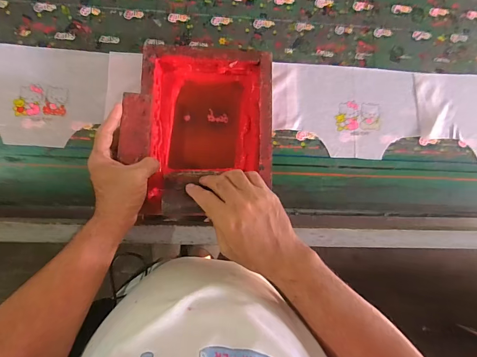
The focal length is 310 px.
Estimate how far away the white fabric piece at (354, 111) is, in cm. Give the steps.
Endpoints: (272, 109), (417, 118)
Physical size: about 25.6 cm
Size in pixels = sqrt((417 - 272)^2 + (118 - 109)^2) = 145 px
Distance = focal length * physical size / size in pixels = 310 * 25.6 / 145 = 54.7 cm
